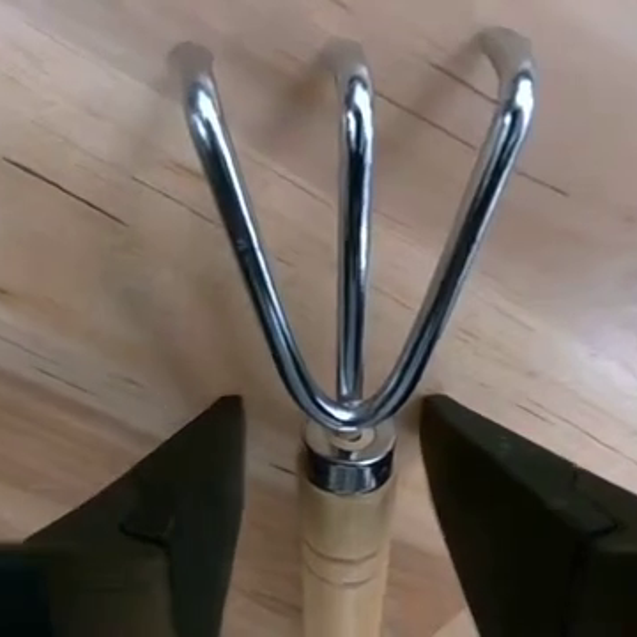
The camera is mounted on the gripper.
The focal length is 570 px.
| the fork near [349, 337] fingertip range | 0.029 metres |
